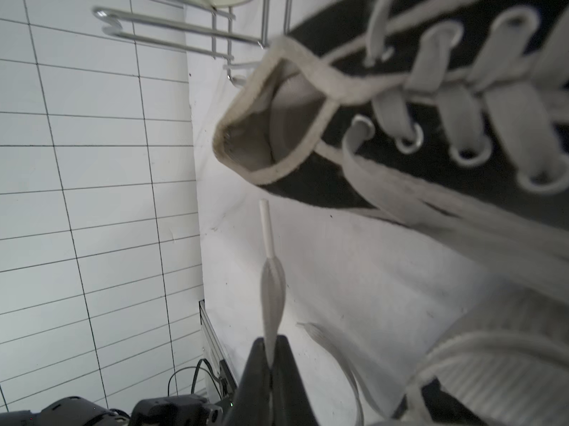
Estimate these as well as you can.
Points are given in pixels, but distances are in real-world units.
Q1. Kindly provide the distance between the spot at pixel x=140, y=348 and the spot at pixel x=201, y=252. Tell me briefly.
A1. Approximately 283 mm.

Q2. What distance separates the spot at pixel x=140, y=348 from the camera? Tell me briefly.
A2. Roughly 619 mm from the viewpoint.

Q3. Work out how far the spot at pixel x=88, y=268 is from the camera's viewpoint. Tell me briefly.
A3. Its depth is about 518 mm.

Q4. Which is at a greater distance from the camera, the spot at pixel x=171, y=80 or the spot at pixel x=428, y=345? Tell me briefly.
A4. Farther: the spot at pixel x=171, y=80

